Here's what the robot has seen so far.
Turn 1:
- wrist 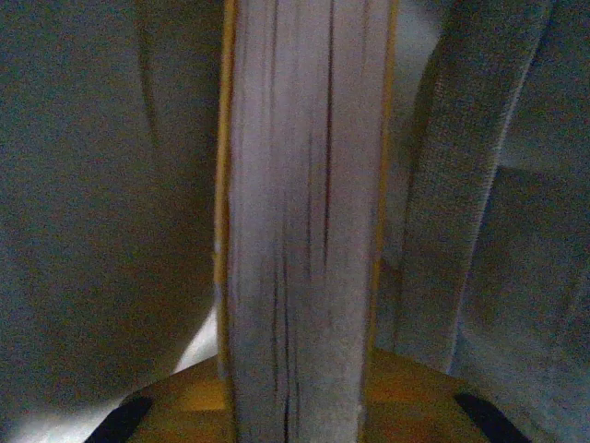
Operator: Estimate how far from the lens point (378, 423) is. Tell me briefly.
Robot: Roughly 0.057 m.
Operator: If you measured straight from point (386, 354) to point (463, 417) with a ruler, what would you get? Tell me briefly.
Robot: Straight line: 0.024 m.
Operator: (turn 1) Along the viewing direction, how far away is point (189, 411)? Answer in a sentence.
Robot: I'd say 0.060 m.
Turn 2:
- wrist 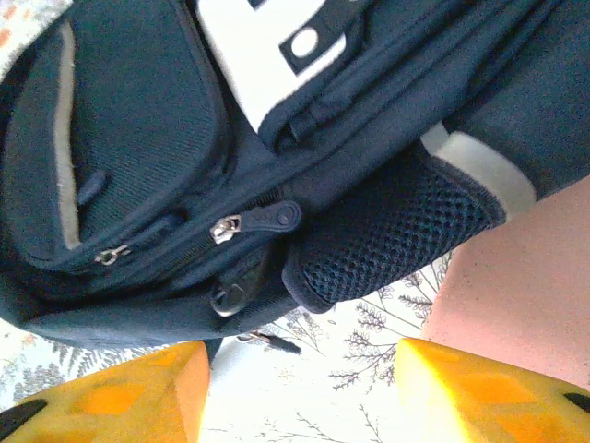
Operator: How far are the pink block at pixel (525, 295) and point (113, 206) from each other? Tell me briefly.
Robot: About 0.213 m.
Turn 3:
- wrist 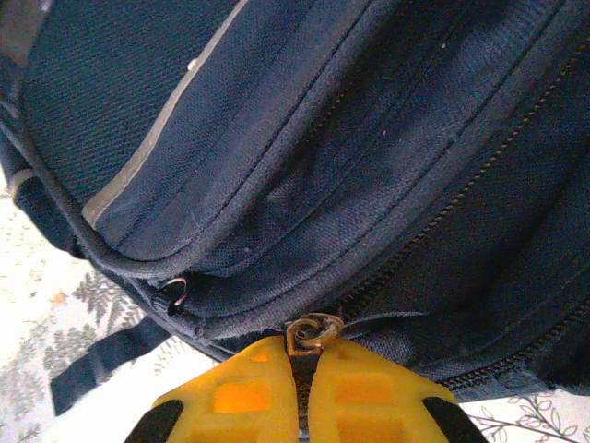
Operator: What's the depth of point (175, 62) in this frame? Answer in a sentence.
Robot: Its depth is about 0.114 m.
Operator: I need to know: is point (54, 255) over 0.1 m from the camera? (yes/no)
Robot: Yes.
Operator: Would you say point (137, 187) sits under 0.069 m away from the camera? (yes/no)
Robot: No.
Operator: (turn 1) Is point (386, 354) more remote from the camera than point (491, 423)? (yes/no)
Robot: Yes.
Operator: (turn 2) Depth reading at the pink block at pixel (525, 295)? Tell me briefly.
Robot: Looks like 0.172 m.
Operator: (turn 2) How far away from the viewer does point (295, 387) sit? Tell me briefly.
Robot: About 0.212 m.
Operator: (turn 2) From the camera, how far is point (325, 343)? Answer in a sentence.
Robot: I'd say 0.210 m.
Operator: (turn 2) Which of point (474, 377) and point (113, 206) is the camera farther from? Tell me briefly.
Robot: Farther: point (113, 206)
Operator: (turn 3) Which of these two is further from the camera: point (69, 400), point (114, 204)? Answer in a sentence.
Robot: The farther one is point (69, 400).
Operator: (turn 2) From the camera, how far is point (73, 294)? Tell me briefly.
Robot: Depth: 0.197 m.
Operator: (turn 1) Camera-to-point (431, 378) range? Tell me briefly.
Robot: 0.069 m from the camera.
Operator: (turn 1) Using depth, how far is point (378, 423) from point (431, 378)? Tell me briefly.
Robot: approx 0.017 m
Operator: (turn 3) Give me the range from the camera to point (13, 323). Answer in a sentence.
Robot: Point (13, 323) sits about 0.297 m away.
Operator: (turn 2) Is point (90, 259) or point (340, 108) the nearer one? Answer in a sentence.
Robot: That's point (340, 108).
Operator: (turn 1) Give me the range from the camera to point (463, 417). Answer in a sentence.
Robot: It's about 0.057 m away.
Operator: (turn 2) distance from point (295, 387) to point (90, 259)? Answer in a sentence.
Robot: I'd say 0.135 m.
